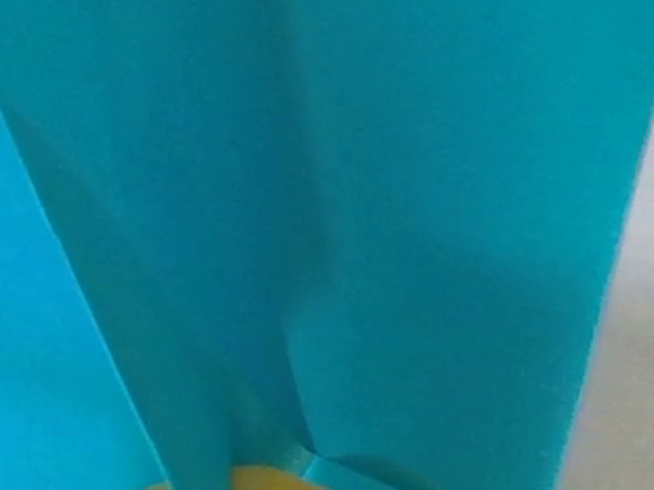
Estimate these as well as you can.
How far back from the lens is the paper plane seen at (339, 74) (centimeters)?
Roughly 12.2 centimeters
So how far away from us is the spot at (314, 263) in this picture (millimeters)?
Roughly 119 millimeters
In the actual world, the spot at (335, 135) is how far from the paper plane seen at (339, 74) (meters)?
Roughly 0.009 meters
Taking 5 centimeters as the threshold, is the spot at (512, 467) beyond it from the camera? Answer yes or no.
Yes
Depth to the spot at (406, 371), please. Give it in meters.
Roughly 0.112 meters
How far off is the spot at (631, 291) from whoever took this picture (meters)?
Roughly 0.103 meters
